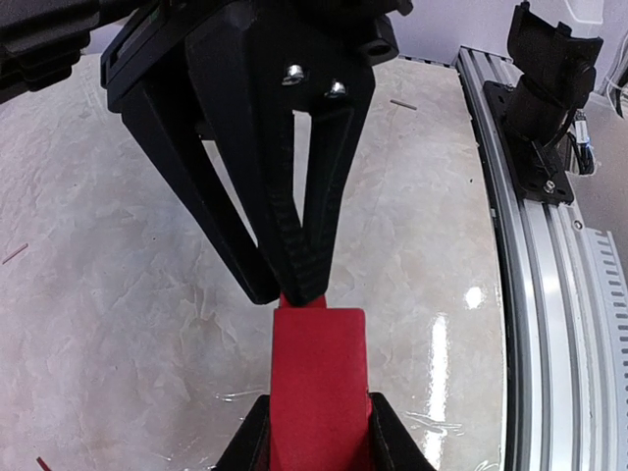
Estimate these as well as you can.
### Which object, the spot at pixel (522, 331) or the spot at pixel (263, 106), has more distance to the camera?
spot at pixel (522, 331)

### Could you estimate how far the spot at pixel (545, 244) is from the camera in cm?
25.9

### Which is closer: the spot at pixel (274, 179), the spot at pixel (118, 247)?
spot at pixel (274, 179)

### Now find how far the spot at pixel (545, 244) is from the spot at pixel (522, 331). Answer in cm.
8.8

